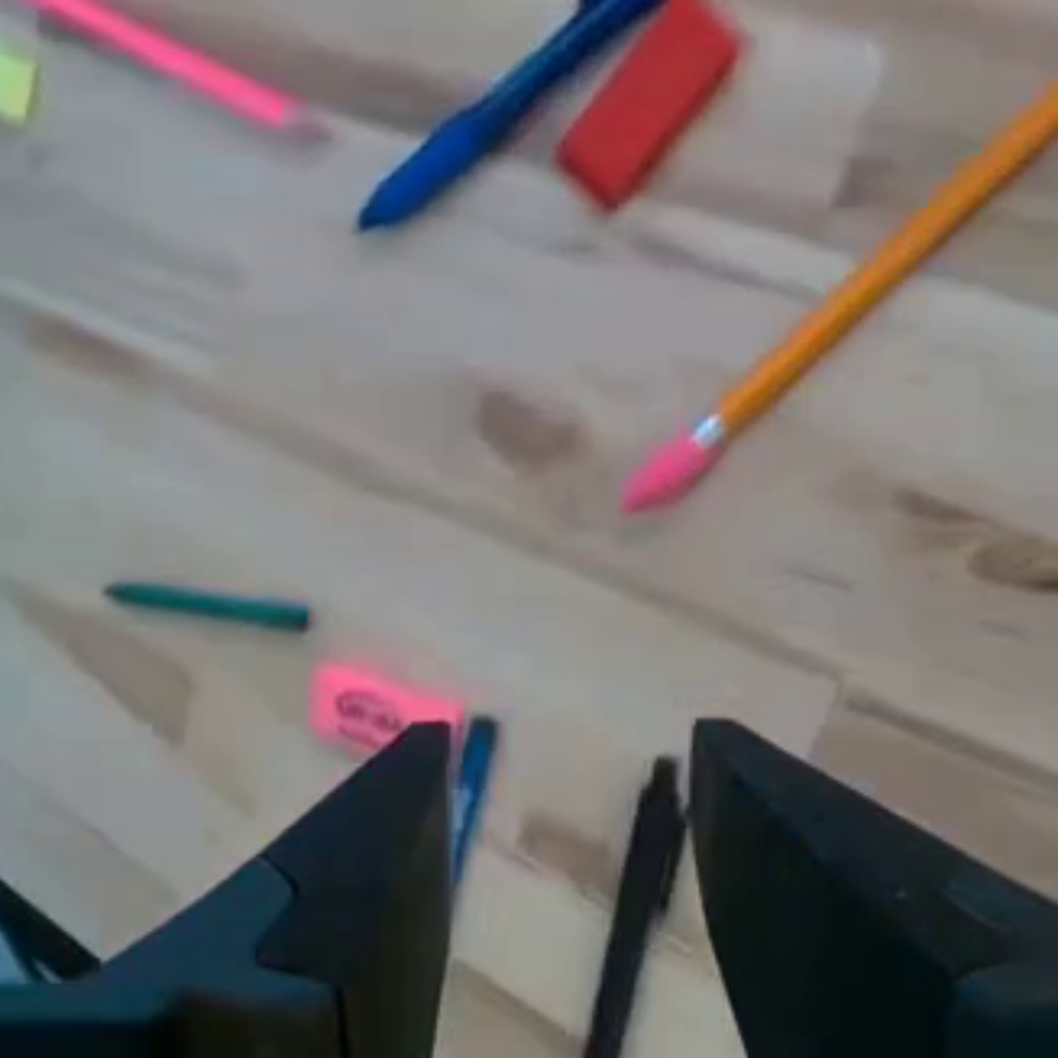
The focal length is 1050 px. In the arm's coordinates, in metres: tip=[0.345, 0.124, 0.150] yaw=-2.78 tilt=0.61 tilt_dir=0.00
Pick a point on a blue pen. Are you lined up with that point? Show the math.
Blue pen: at (480, 124)
Going straight down, the gripper lands at: (904, 579)
Gap right in the picture ≈ -0.110 m
Gap up in the picture ≈ 0.111 m
Picture right, in the arm's axes = (cos(yaw), sin(yaw)) = (cos(-2.78), sin(-2.78)) = (-0.935, -0.354)
Picture up, in the arm's axes = (-sin(yaw), cos(yaw)) = (0.354, -0.935)
Move = gap right · picture right + gap up · picture up = -0.110 · (-0.935, -0.354) + 0.111 · (0.354, -0.935) = (0.142, -0.065) m
New position = tip + move = (0.345, 0.124) + (0.142, -0.065) = (0.487, 0.059) m
Distance to move = √(0.142² + (-0.065)²) = 0.156 m
Lined up (within 0.02 m)? 0.156 ≥ 0.02, so no
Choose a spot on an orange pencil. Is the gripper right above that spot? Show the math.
Orange pencil: at (681, 457)
Going straight down, the gripper lands at: (904, 579)
Gap right in the picture ≈ -0.052 m
Gap up in the picture ≈ 0.026 m
Picture right, in the arm's axes = (cos(yaw), sin(yaw)) = (cos(-2.78), sin(-2.78)) = (-0.935, -0.354)
Picture up, in the arm's axes = (-sin(yaw), cos(yaw)) = (0.354, -0.935)
Move = gap right · picture right + gap up · picture up = -0.052 · (-0.935, -0.354) + 0.026 · (0.354, -0.935) = (0.058, -0.006) m
New position = tip + move = (0.345, 0.124) + (0.058, -0.006) = (0.403, 0.118) m
Distance to move = √(0.058² + (-0.006)²) = 0.058 m
Lined up (within 0.02 m)? 0.058 ≥ 0.02, so no
